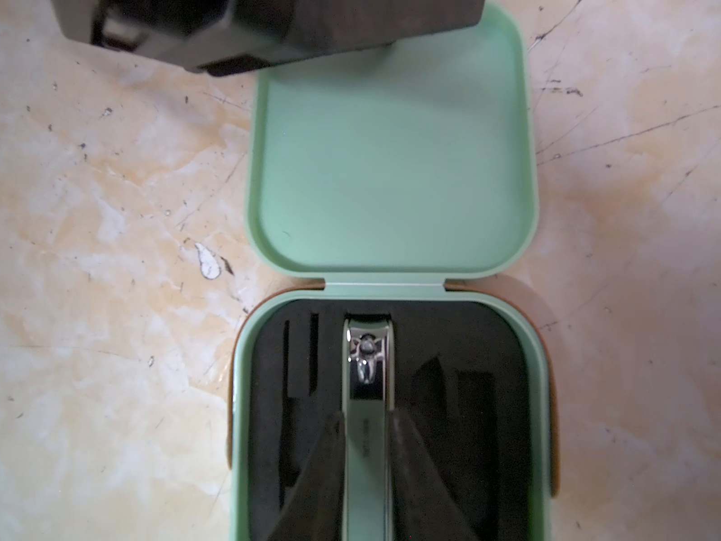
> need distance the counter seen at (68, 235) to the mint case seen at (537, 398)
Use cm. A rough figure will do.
Looks like 21 centimeters.
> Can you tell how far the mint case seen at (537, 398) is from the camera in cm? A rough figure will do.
The mint case seen at (537, 398) sits about 11 centimeters away.
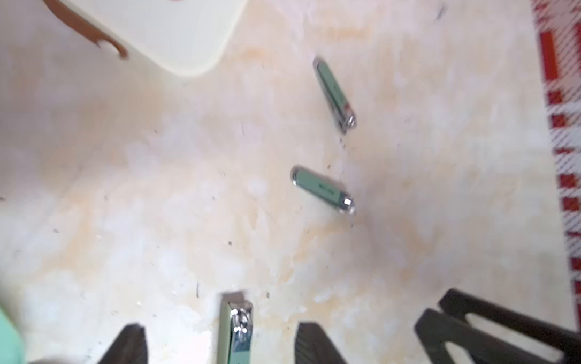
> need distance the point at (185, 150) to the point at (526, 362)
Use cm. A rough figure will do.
Looks like 19 centimeters.
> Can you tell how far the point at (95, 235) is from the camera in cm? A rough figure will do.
The point at (95, 235) sits about 18 centimeters away.
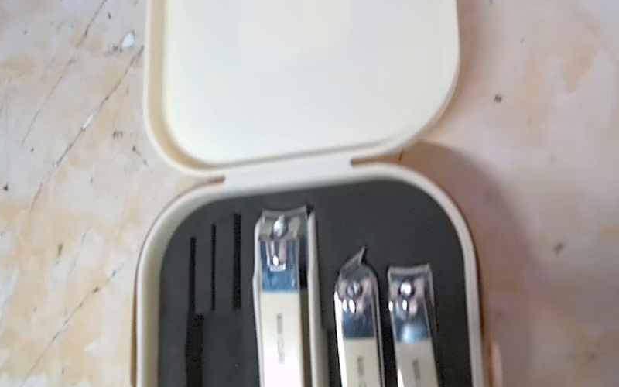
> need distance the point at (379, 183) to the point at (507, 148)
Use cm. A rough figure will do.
Looks like 4 centimeters.
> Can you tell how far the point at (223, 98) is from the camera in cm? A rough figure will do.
The point at (223, 98) sits about 19 centimeters away.
